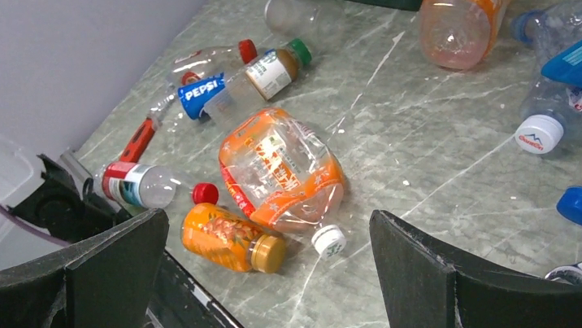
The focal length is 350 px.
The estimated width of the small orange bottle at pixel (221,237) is six centimetres.
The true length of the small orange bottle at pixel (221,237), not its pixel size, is twelve centimetres.
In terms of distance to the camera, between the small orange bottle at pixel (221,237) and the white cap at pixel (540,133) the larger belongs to the small orange bottle.
